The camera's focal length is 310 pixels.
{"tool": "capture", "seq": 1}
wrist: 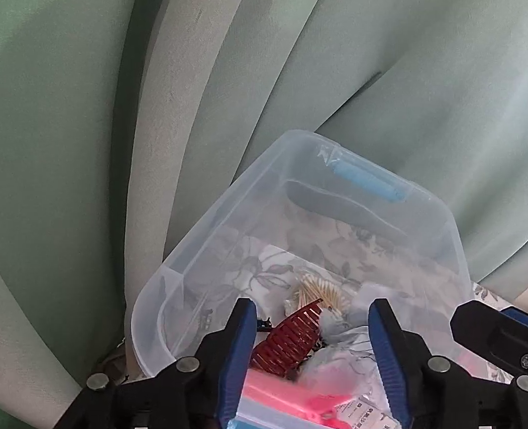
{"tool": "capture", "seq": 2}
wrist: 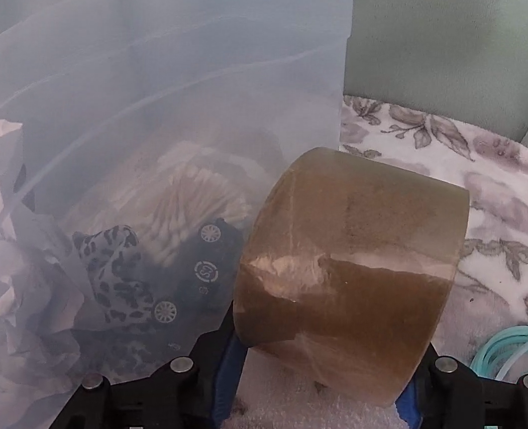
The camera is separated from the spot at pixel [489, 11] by 13.9 centimetres.
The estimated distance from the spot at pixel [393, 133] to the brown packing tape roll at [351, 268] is 20.9 centimetres.
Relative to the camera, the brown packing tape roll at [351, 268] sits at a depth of 6.5 centimetres.
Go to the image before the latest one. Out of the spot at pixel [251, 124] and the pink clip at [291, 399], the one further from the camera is the spot at pixel [251, 124].
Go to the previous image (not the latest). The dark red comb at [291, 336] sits 24.7 centimetres from the camera.
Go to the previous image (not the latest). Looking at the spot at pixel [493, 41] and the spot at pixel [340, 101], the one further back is the spot at pixel [340, 101].
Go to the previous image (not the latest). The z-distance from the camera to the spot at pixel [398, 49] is 29.7 centimetres.
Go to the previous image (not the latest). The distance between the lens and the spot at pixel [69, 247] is 27.1 centimetres.
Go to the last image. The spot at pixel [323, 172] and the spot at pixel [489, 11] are 20.0 centimetres apart.
